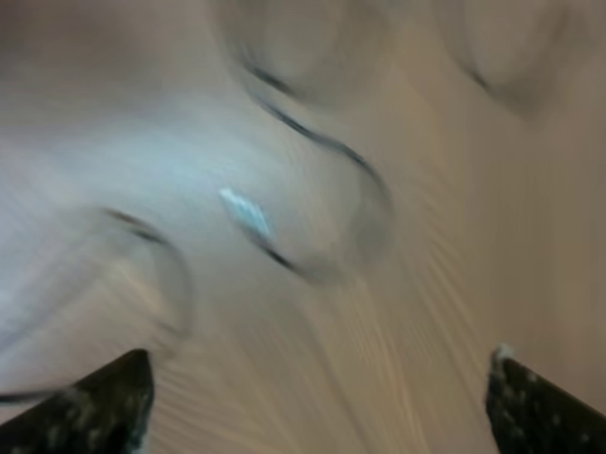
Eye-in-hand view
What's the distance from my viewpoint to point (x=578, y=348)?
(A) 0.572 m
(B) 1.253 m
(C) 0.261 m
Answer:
(A)
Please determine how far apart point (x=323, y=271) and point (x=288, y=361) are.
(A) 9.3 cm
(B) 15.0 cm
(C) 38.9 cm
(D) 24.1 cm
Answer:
(A)
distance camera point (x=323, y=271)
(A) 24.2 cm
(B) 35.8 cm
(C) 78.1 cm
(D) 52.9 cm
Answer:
(B)
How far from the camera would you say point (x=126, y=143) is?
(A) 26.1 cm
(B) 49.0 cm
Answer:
(A)
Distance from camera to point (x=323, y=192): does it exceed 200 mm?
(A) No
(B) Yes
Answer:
(B)
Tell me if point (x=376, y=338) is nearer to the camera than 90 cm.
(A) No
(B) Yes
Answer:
(B)
